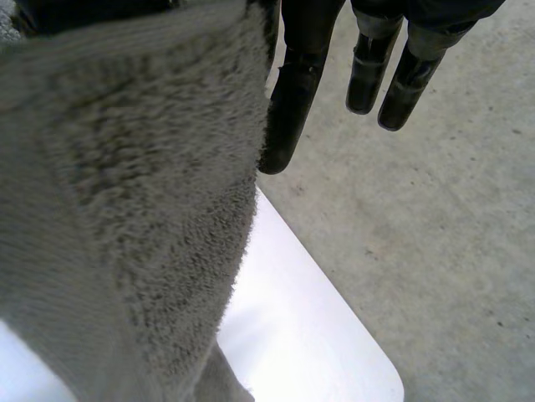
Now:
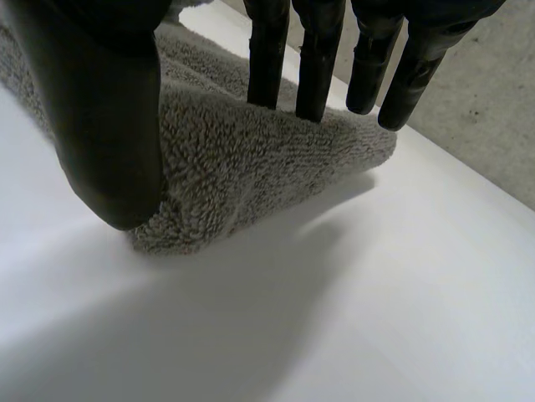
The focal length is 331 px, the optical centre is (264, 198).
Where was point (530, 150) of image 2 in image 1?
[326, 224]
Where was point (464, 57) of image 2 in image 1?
[299, 146]
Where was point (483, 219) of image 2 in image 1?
[263, 265]
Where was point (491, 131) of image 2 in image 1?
[306, 205]
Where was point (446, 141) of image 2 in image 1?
[279, 203]
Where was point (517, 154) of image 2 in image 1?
[318, 225]
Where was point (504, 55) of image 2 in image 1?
[321, 153]
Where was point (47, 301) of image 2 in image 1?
out of view
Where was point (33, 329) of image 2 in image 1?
out of view
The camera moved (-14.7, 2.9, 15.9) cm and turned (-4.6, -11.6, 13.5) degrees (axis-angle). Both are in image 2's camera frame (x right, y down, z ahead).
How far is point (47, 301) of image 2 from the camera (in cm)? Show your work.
Same point in image 1: out of view, so can't triangulate
Estimated depth ≈ 18.2 cm
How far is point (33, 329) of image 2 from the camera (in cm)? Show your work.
Same point in image 1: out of view, so can't triangulate
Estimated depth ≈ 17.1 cm
